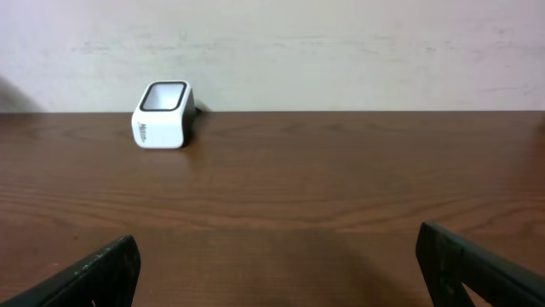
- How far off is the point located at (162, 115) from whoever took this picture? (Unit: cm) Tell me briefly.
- 45.1 cm from the camera.
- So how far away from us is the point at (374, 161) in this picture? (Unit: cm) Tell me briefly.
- It's 43.5 cm away.
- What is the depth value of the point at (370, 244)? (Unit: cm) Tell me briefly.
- I'd estimate 30.0 cm.
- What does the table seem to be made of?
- It seems to be made of dark brown wood.
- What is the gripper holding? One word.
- Nothing
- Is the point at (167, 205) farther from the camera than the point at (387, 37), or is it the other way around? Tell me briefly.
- Looks like the point at (387, 37).
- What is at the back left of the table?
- It is a small white box-like object with a dark-rimmed grey top.
